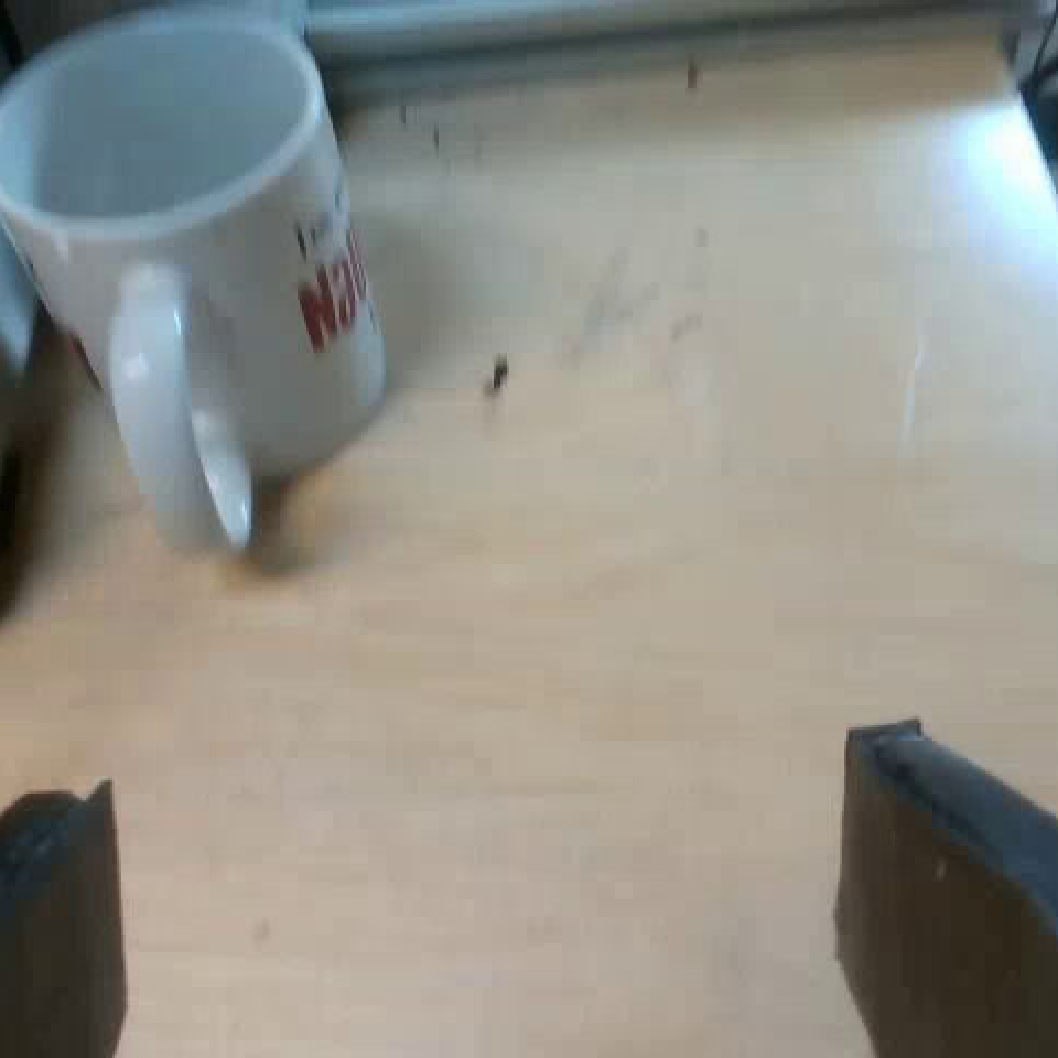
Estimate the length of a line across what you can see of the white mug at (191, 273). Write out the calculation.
True size: about 7.4 cm
Edges: (73, 334), (347, 193)
Size in pixels = sqrt((347 - 73)^2 + (334 - 193)^2) = 308 px
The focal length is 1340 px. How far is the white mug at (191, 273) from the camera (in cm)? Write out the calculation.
Depth = focal length * true size / size in pixels = 1340 * 7.4 / 308 = 32.2 cm
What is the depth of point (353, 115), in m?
0.457
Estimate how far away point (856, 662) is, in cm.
31.2
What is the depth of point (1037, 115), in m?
1.376
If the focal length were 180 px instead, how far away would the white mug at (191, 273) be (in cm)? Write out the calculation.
Depth = focal length * true size / size in pixels = 180 * 7.4 / 308 = 4.3 cm
